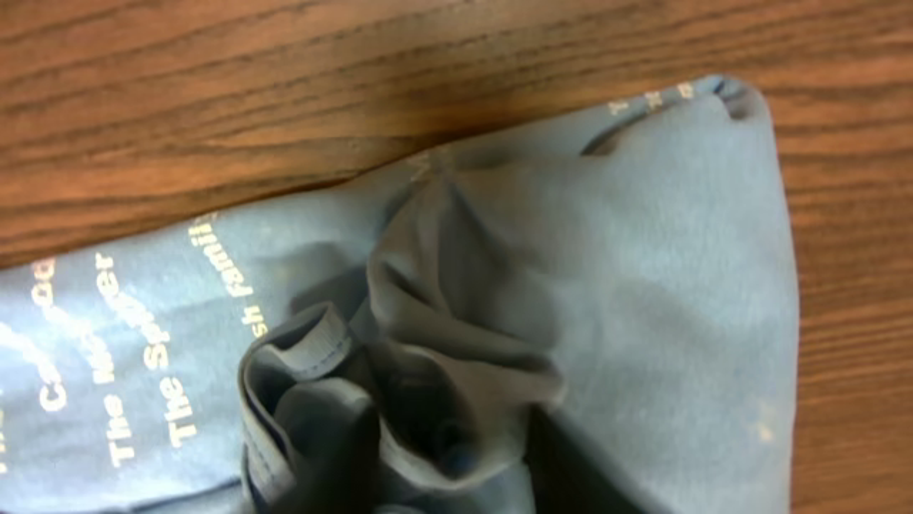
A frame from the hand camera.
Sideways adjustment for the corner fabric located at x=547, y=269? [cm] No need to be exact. 2 centimetres to the right
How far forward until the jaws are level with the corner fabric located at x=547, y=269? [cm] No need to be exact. Roughly 3 centimetres
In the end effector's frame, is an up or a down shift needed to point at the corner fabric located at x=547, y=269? Up
